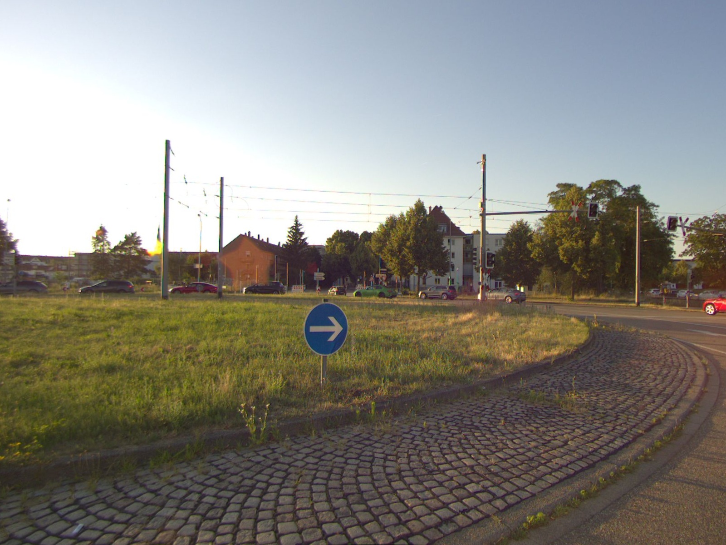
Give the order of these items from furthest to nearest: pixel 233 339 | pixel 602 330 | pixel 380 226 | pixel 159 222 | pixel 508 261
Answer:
pixel 380 226 → pixel 508 261 → pixel 159 222 → pixel 602 330 → pixel 233 339

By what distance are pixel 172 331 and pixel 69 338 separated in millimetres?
1673

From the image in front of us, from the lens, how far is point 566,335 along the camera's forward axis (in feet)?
33.4

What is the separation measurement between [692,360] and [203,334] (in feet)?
29.9

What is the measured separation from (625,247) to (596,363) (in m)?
59.6

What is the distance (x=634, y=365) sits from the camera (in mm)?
7291

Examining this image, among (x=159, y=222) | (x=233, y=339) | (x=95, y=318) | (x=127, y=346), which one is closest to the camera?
(x=127, y=346)

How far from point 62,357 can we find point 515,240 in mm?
58797

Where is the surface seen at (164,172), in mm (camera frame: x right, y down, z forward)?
(-10803, -5256, 24795)

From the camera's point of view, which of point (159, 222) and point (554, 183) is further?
point (554, 183)

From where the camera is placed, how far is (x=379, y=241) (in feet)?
227

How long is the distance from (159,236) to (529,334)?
2081 centimetres

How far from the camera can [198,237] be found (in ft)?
203

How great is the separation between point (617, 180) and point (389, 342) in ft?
176

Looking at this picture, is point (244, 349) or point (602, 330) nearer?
point (244, 349)

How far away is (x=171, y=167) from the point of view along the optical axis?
2577 cm

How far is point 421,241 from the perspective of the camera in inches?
2256

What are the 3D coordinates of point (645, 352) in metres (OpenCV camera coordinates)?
(5.65, 1.54, 8.76)

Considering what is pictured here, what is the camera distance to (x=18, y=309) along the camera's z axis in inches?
486

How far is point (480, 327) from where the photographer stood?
11.6 metres

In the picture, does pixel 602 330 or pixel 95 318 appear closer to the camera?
pixel 95 318

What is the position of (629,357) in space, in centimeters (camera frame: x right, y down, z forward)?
(496, 152, 816)

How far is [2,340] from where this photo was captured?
7650mm
